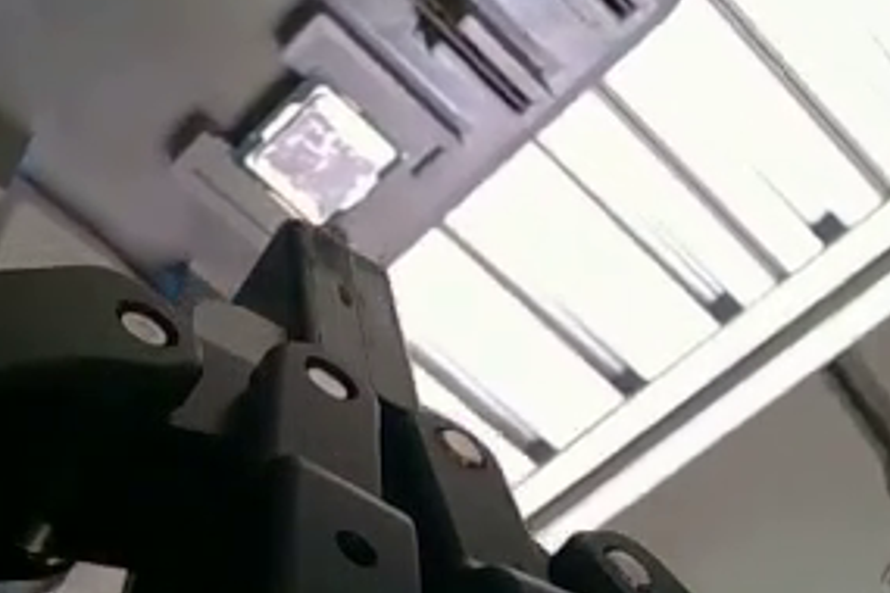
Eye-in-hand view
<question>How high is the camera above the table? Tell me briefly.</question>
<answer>The camera is at 0.34 m.</answer>
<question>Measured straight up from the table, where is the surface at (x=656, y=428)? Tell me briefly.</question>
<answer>Its height is 0.00 m.</answer>
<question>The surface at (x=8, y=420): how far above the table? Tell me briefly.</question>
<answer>It's 0.27 m up.</answer>
